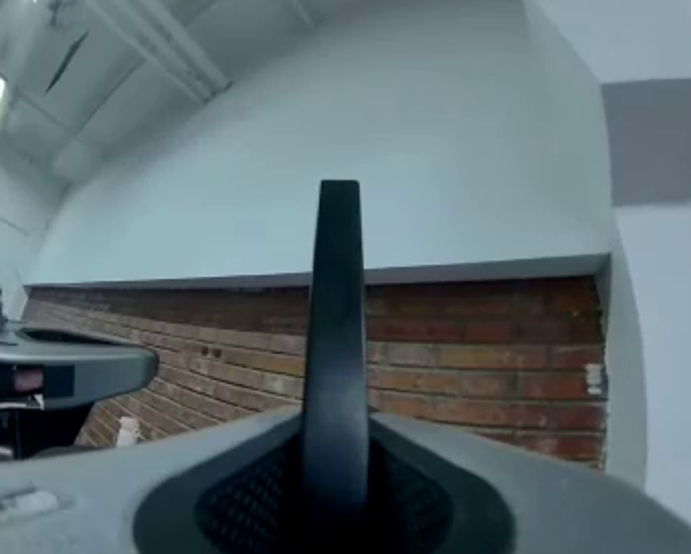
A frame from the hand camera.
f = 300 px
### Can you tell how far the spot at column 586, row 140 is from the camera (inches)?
18.7 in

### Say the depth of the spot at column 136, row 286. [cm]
129.8 cm

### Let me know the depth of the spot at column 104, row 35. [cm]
153.1 cm

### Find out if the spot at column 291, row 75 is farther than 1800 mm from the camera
no

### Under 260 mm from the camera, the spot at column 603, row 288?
no

